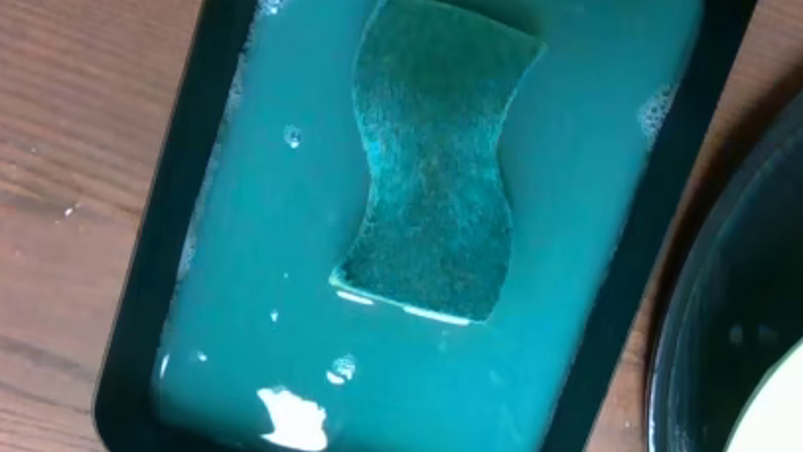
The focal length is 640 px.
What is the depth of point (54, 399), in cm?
28.4
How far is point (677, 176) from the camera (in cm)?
25.6
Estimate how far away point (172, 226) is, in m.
0.255
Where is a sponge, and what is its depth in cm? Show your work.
Pixel: (433, 160)
Endpoints: (408, 308), (457, 6)
Apparent span = sqrt((457 - 408)^2 + (308 - 6)^2) = 306 px
Real span: about 11.6 cm
Distance from the camera = focal length * real span / apparent span = 640 * 11.6 / 306 = 24.3 cm
